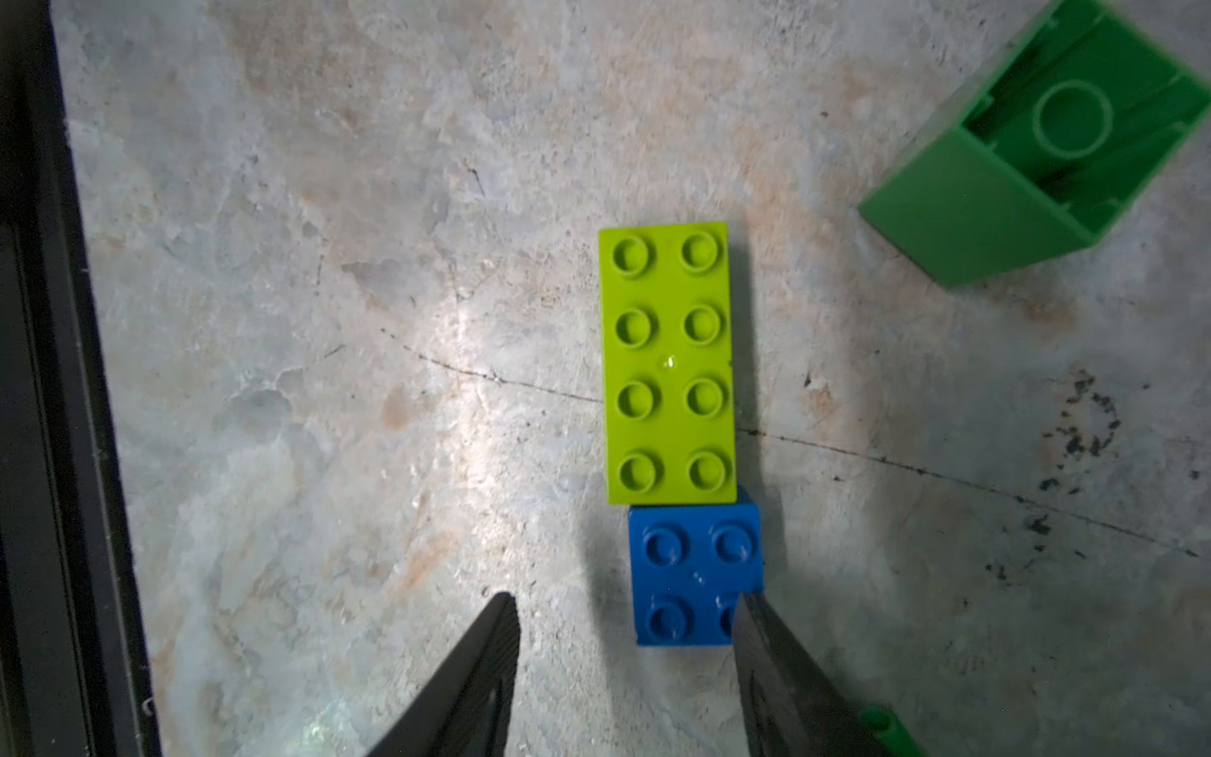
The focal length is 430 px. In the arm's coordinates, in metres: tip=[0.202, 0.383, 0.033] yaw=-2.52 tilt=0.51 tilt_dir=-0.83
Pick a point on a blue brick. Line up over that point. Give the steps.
Blue brick: at (696, 547)
Spot straight below the gripper: (622, 591)
Gap right in the picture ≈ 0.018 m
Gap up in the picture ≈ 0.012 m
Picture right, in the arm's axes = (cos(yaw), sin(yaw)) = (cos(-2.52), sin(-2.52)) = (-0.813, -0.582)
Picture up, in the arm's axes = (-sin(yaw), cos(yaw)) = (0.582, -0.813)
Move = gap right × picture right + gap up × picture up = 0.018 × (-0.813, -0.582) + 0.012 × (0.582, -0.813) = (-0.008, -0.020) m
New position = tip + move = (0.202, 0.383) + (-0.008, -0.020) = (0.194, 0.363) m
Distance to move = √((-0.008)² + (-0.020)²) = 0.022 m
Lined up before the move (within 0.02 m)? 0.022 ≥ 0.02, so no
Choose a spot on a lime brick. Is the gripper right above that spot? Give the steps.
Lime brick: at (666, 295)
Spot straight below the gripper: (622, 591)
Gap right in the picture ≈ 0.011 m
Gap up in the picture ≈ 0.070 m
Picture right, in the arm's axes = (cos(yaw), sin(yaw)) = (cos(-2.52), sin(-2.52)) = (-0.813, -0.582)
Picture up, in the arm's axes = (-sin(yaw), cos(yaw)) = (0.582, -0.813)
Move = gap right × picture right + gap up × picture up = 0.011 × (-0.813, -0.582) + 0.070 × (0.582, -0.813) = (0.032, -0.063) m
New position = tip + move = (0.202, 0.383) + (0.032, -0.063) = (0.234, 0.320) m
Distance to move = √(0.032² + (-0.063)²) = 0.071 m
Lined up (within 0.02 m)? 0.071 ≥ 0.02, so no
